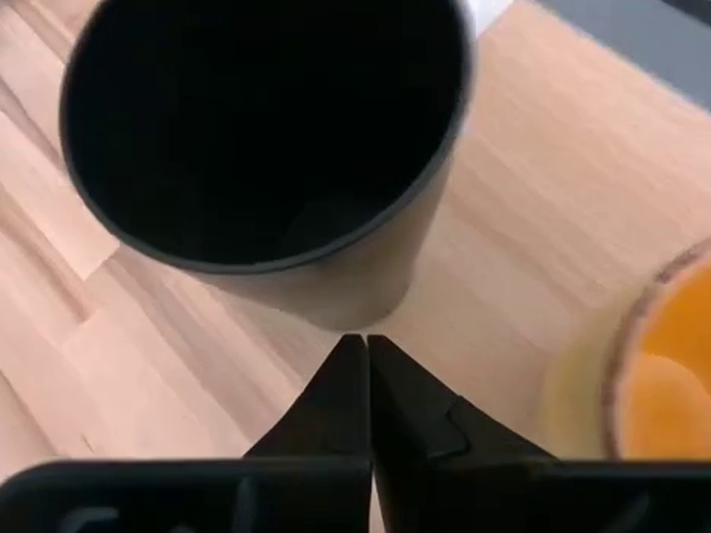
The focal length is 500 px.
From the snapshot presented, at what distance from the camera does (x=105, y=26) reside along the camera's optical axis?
10.0 centimetres

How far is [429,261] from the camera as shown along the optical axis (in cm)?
21.3

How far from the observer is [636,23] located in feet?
4.262

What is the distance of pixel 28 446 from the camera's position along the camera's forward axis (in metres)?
0.353

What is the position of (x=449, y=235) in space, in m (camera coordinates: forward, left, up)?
(0.216, -0.040, 0.013)

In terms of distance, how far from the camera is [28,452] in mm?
352

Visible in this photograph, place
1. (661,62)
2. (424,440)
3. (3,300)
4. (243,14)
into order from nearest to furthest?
(424,440), (243,14), (3,300), (661,62)

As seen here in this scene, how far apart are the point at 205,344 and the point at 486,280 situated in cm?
23.1

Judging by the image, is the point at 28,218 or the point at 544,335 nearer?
the point at 544,335

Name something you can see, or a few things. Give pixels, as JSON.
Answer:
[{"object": "black cup", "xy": [267, 128]}]

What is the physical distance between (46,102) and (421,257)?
40.7 centimetres

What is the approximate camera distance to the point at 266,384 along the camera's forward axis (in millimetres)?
351

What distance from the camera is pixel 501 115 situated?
229mm

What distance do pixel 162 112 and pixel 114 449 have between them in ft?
1.032

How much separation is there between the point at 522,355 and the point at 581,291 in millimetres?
36

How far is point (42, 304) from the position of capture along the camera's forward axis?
1.257ft

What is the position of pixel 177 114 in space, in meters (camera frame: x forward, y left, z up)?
(0.120, 0.044, 0.038)

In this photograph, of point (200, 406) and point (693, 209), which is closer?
point (693, 209)
